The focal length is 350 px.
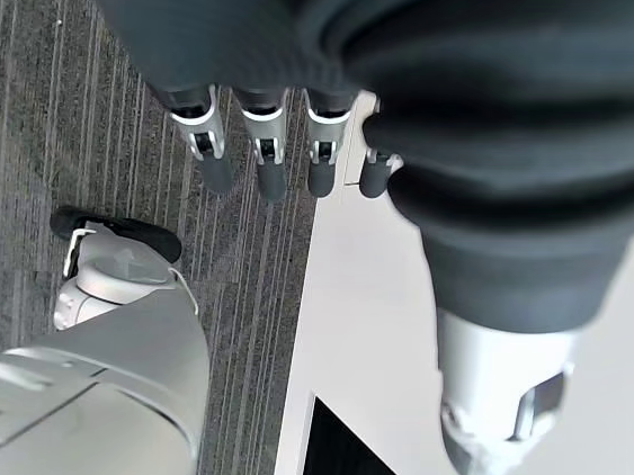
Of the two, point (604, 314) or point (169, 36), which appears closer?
point (169, 36)

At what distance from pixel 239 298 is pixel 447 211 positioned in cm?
66.6

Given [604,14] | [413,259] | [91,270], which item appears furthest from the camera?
[413,259]

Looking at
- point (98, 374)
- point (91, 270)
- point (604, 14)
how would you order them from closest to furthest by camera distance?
point (604, 14) → point (98, 374) → point (91, 270)

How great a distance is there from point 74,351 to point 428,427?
1.341ft

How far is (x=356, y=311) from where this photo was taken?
57.9cm

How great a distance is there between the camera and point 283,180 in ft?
0.534

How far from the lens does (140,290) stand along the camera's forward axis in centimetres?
31.4

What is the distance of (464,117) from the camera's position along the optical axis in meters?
0.050

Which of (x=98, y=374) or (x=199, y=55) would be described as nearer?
(x=199, y=55)

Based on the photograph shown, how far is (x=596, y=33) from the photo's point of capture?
0.041 metres

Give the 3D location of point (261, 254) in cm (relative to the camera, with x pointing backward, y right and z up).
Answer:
(-69.6, -11.3, -3.5)

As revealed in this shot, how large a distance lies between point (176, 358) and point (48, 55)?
1.842ft

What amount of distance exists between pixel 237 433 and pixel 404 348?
457 millimetres

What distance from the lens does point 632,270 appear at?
0.271m

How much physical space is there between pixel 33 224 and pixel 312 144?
57.0 cm

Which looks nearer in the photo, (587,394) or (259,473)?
(587,394)

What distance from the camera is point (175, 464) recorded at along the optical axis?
12.7 centimetres

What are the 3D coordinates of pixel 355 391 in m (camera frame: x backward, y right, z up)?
(-0.552, 0.061, -0.253)

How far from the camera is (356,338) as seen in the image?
569 mm

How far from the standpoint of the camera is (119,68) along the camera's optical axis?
563 mm

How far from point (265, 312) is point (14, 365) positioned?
594mm

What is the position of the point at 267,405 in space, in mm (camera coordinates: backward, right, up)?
(-731, -110, -367)
